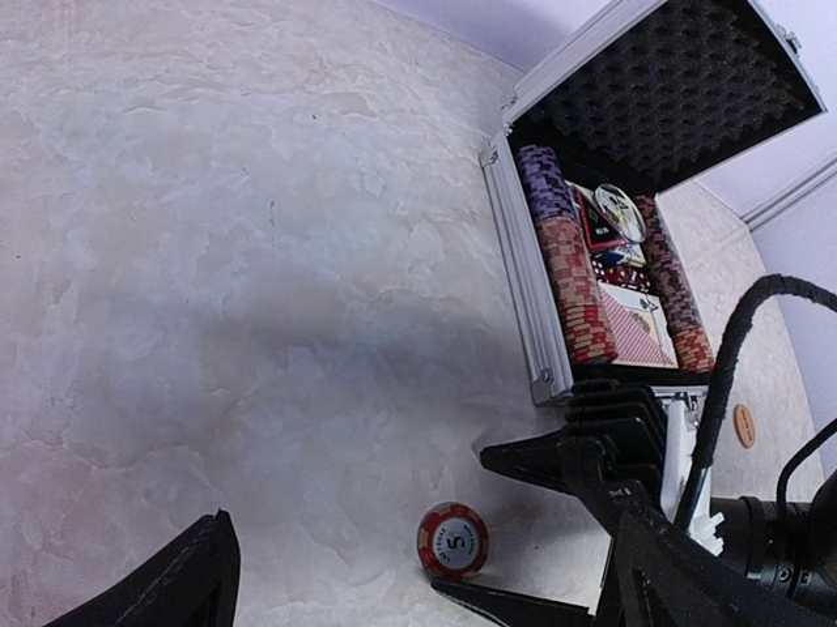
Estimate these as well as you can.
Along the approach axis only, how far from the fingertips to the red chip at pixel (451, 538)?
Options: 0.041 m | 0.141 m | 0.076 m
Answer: 0.076 m
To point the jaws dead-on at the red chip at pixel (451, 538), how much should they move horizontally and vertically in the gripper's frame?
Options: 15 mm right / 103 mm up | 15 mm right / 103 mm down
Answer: 15 mm right / 103 mm down
